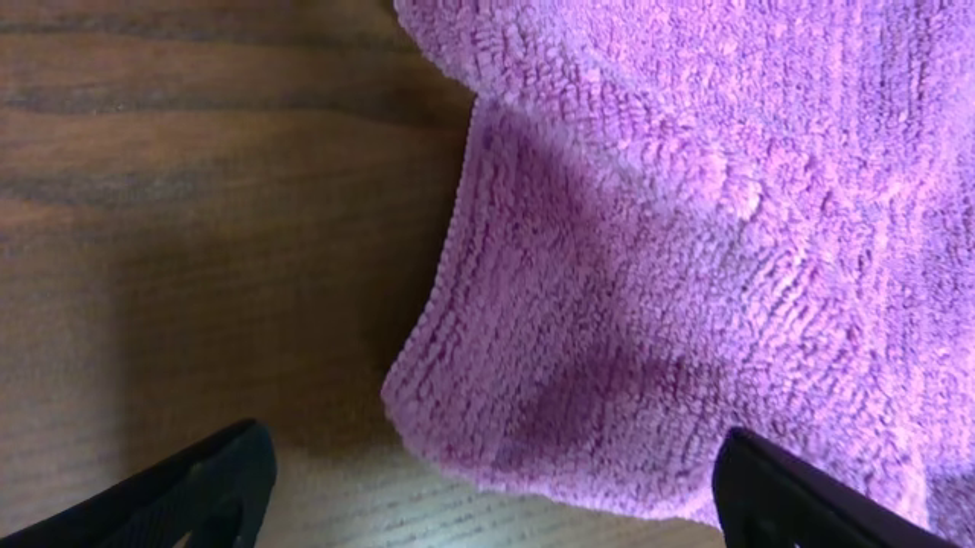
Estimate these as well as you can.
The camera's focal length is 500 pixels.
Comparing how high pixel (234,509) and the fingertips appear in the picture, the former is lower.
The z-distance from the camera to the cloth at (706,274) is 119 mm.
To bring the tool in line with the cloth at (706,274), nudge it right.
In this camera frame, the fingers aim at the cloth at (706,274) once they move up.
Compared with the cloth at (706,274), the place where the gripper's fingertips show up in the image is lower.
